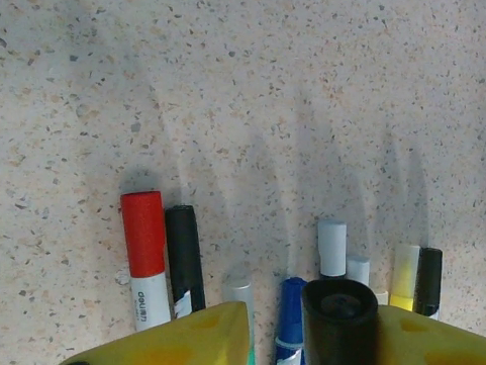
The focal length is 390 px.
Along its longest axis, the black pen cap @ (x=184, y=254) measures 4 centimetres.
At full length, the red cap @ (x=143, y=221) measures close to 4 centimetres.
